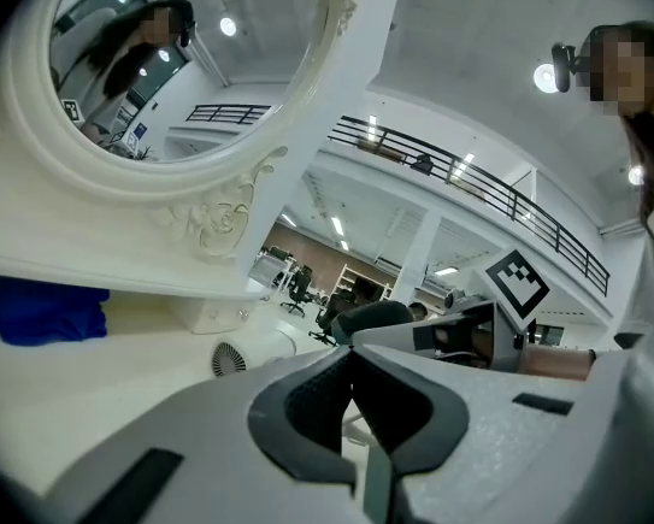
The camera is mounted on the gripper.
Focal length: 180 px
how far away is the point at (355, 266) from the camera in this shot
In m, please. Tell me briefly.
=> Estimated at 5.54 m.
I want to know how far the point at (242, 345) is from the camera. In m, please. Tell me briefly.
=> It's roughly 0.19 m from the lens.
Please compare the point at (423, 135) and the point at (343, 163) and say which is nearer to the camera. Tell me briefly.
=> The point at (343, 163), it seems.
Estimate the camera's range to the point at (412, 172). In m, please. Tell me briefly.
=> Approximately 2.26 m.
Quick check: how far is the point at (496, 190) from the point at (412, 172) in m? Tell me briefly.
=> About 1.76 m.
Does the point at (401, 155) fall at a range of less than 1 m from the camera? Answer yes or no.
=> no
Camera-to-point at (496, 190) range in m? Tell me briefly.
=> Maybe 2.28 m.
